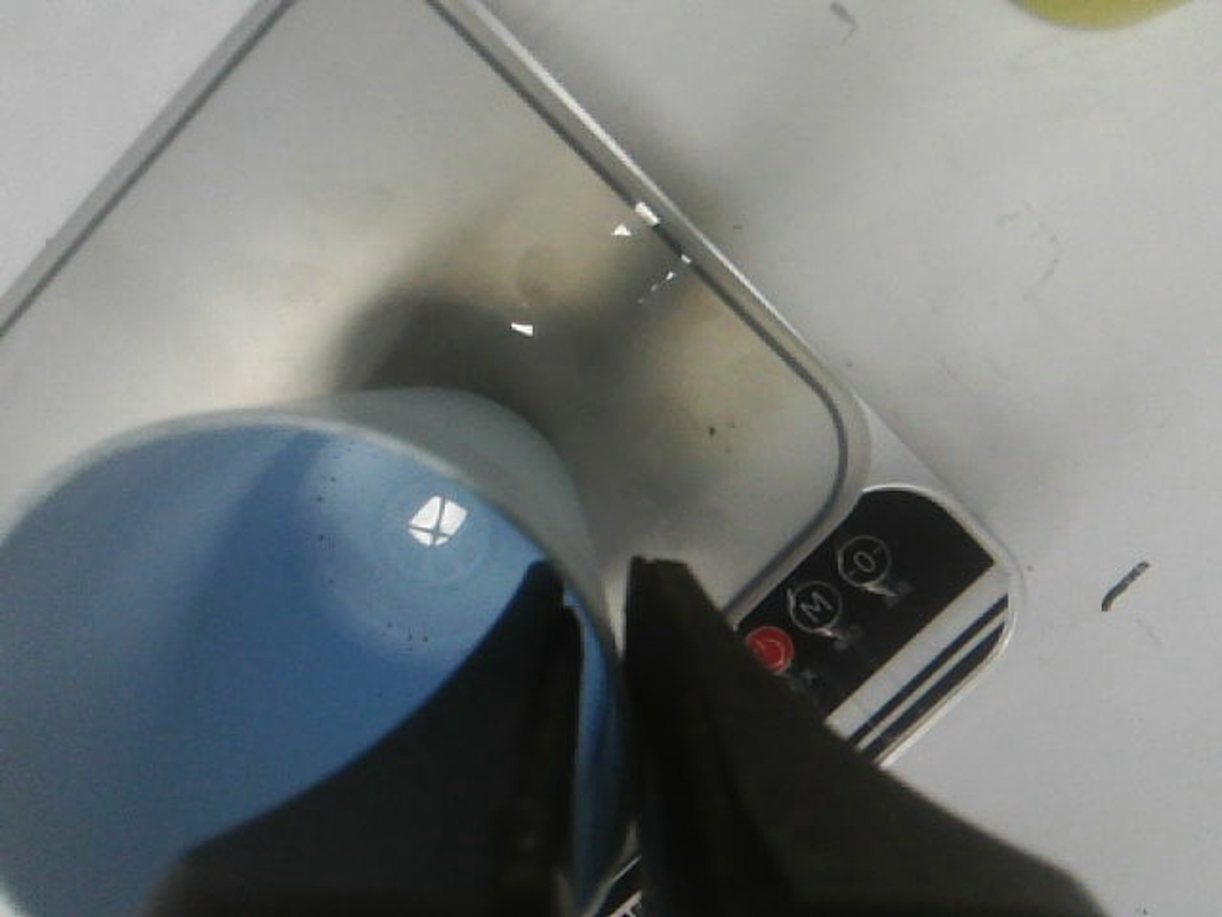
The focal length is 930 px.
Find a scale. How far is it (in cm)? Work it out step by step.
Pixel: (371, 201)
Opposite edges: (78, 212), (901, 445)
Apparent span = √((901 - 78)² + (445 - 212)²) = 855 px
Real span ≈ 16.7 cm
Depth = focal length × real span / apparent span = 930 × 16.7 / 855 = 18.2 cm
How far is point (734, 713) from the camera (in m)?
0.08
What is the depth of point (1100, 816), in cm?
23.3
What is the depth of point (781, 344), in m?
0.18
